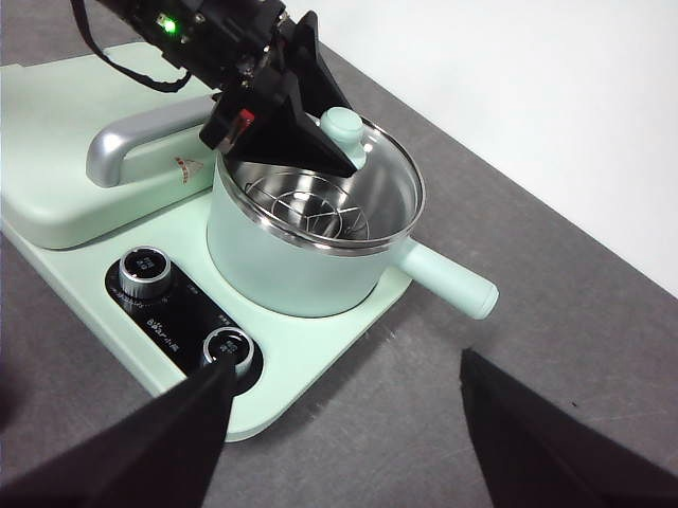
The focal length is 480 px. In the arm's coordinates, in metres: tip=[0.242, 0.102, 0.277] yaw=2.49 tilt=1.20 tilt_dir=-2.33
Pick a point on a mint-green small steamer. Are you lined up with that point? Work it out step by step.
Mint-green small steamer: pixel (287, 254)
Going straight down, the gripper lands: below the picture
Error right in the picture: about -0.006 m
Error up in the picture: about 0.158 m
Picture right, in the arm's axes = (cos(yaw), sin(yaw)) = (cos(2.49), sin(2.49)) = (-0.795, 0.606)
Picture up, in the arm's axes = (-sin(yaw), cos(yaw)) = (-0.606, -0.795)
Move = error right * picture right + error up * picture up = -0.006 * (-0.795, 0.606) + 0.158 * (-0.606, -0.795) = (-0.091, -0.129) m
New position = tip + move = (0.242, 0.102) + (-0.091, -0.129) = (0.151, -0.027) m
Distance to move = sqrt((-0.091)^2 + (-0.129)^2) = 0.158 m
Lined up (within 0.02 m)? 0.158 >= 0.02, so no
